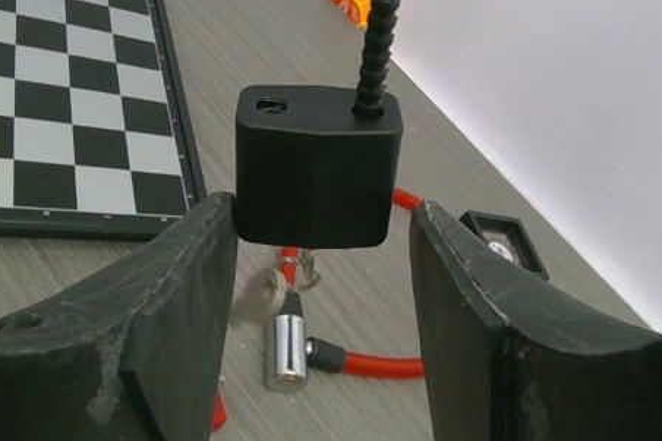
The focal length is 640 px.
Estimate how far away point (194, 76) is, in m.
0.550
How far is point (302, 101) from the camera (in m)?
0.132
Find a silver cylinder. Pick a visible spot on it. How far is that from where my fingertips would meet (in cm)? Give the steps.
Where the fingertips would meet: pixel (321, 212), depth ≈ 14.9 cm
Silver cylinder: pixel (286, 337), depth ≈ 38.6 cm
Ahead = object depth − fingertip depth = 38.6 − 14.9 = 23.7 cm
Right of the fingertips ≈ -2.6 cm
Down from the fingertips ≈ 10.3 cm
Straight-line distance = √(ahead² + right² + down²) = √(23.7² + (-2.6)² + 10.3²) = 26.0 cm
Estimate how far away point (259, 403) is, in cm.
37.2
